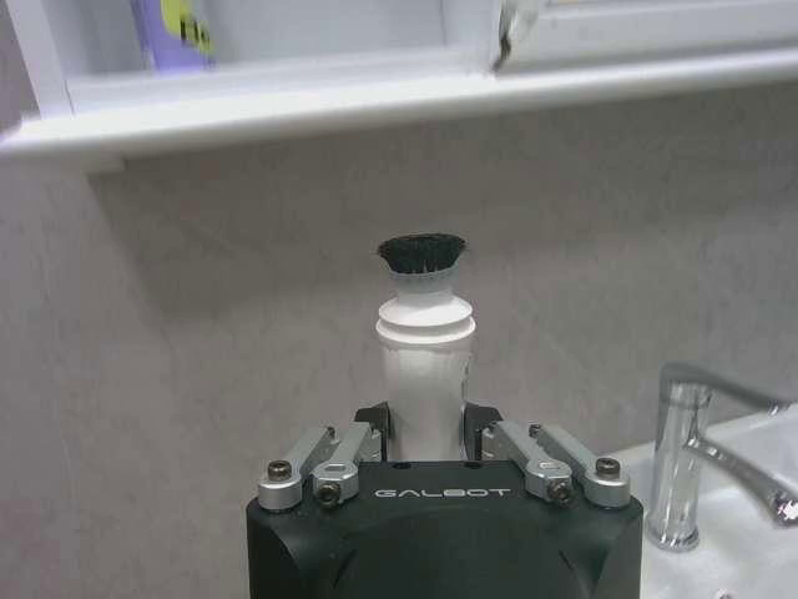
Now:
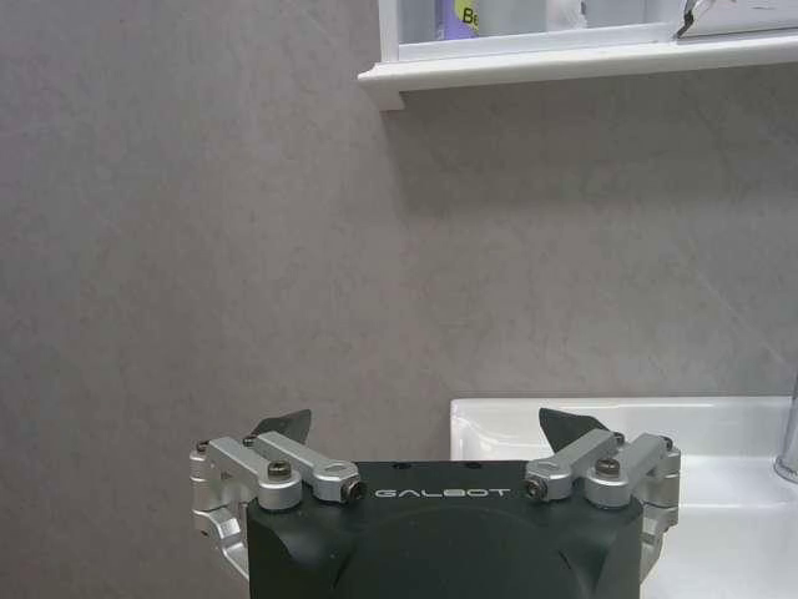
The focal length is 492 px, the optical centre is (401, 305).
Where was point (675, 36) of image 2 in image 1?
[491, 68]
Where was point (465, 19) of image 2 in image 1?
[186, 34]
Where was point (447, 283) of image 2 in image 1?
[241, 405]
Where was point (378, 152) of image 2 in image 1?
[96, 237]
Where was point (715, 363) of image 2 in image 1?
[572, 428]
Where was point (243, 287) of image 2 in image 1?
out of view
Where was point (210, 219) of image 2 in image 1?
out of view
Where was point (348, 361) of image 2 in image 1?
[114, 539]
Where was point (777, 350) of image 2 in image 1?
[627, 400]
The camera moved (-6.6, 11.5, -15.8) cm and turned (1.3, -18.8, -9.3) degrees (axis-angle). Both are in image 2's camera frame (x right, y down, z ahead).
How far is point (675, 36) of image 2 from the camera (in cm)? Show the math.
Same point in image 1: (491, 68)
Lens distortion: small
Corrected for the turn = (491, 68) rotated by (-1.3, 18.8, 9.3) degrees = (717, 84)
Parallax in y = 84 - 36 = 48 px
Pixels from centre = 84 - 305 = -221 px
Depth = (focal length · move down - pixels from centre · move ahead) / parallax = (492 · 11.5 - (-221) · (-15.8)) / 48 = (5658 - 3491.8) / 48 = 2166.2 / 48 = 45.1 cm
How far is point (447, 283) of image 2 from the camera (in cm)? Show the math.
Same point in image 1: (241, 405)
Lens distortion: small
Corrected for the turn = (241, 405) rotated by (-1.3, 18.8, 9.3) degrees = (393, 398)
Parallax in y = 398 - 283 = 115 px
Pixels from centre = 398 - 305 = 93 px
Depth = (focal length · move down - pixels from centre · move ahead) / parallax = (492 · 11.5 - 93 · (-15.8)) / 115 = (5658 - (-1469.4)) / 115 = 7127.4 / 115 = 62.0 cm
